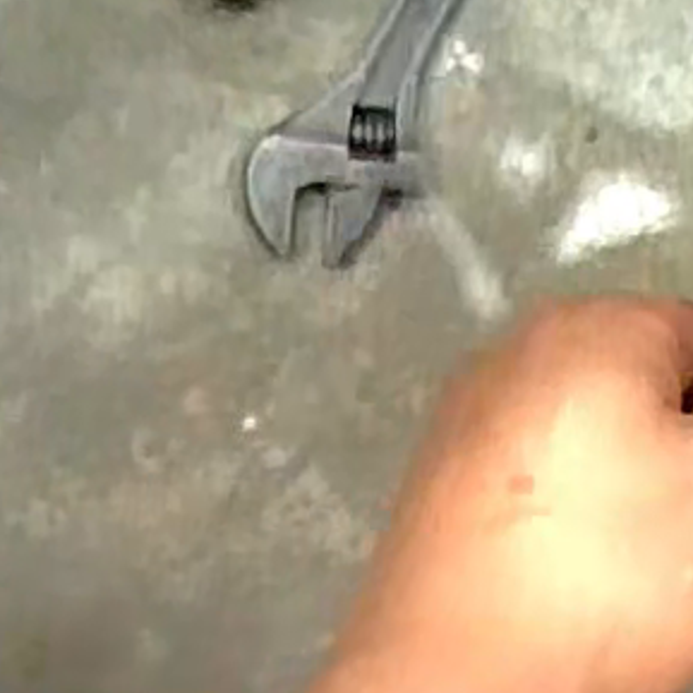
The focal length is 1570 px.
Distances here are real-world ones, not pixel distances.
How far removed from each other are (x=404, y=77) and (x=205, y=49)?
0.075 meters

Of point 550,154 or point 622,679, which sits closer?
point 622,679

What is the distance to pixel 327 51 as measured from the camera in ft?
1.944

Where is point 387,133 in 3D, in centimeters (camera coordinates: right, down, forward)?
(1.5, -8.0, 58.6)

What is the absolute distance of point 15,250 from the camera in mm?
576

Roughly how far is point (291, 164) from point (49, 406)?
4.91 inches

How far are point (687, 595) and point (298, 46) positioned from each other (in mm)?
366

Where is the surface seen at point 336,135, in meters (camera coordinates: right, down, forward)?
(-0.003, -0.078, 0.579)

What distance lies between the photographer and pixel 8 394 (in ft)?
1.889

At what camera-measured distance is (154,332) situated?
58.2 cm

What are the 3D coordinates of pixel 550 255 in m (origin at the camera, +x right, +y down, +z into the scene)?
(0.078, -0.035, 0.600)

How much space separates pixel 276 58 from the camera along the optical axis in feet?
1.935

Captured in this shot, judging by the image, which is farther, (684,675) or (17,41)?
(17,41)

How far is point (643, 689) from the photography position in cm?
27.0

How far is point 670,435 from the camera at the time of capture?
0.280 m

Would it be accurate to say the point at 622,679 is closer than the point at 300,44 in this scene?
Yes

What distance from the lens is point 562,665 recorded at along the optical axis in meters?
0.262

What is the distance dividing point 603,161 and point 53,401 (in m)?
0.227

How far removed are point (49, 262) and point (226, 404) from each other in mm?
83

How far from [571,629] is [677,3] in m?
0.402

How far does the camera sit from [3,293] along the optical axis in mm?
575
